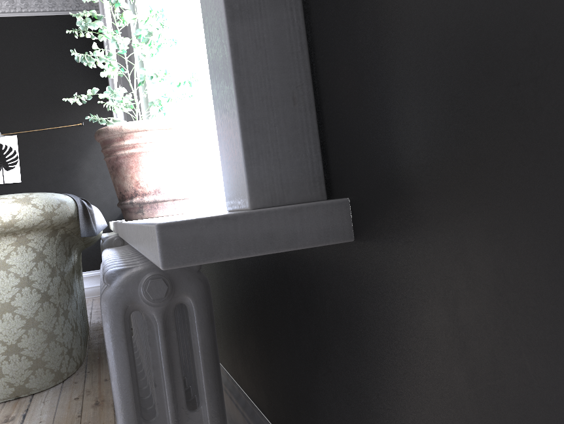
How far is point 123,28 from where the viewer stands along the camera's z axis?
140 inches

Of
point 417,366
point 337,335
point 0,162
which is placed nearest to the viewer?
point 417,366

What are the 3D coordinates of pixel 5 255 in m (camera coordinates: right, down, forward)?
(-1.53, 0.24, 3.16)

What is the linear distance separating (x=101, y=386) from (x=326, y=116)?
2788 millimetres

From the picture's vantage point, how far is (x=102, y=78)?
725 centimetres

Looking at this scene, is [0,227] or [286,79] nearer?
[286,79]

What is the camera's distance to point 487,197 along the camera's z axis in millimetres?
581

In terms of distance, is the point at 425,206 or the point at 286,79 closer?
the point at 425,206

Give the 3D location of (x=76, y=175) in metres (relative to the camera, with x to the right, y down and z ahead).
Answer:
(-2.56, -0.46, 7.13)

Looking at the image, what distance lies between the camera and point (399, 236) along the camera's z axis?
0.76 meters

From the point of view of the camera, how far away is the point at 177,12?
2579 millimetres

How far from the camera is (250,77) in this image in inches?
36.5

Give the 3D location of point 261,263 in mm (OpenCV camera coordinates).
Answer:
(-52, 129, 1444)

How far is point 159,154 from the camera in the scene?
2.04 metres

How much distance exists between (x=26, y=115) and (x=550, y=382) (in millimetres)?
7381

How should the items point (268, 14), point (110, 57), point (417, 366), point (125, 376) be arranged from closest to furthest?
point (417, 366)
point (268, 14)
point (125, 376)
point (110, 57)

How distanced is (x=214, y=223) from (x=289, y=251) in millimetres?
406

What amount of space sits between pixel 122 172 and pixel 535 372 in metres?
1.73

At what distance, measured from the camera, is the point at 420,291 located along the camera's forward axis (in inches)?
28.6

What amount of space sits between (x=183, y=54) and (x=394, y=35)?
2025 millimetres

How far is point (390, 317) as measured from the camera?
812mm

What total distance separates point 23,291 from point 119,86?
5.76ft

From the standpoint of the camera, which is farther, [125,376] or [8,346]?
[8,346]
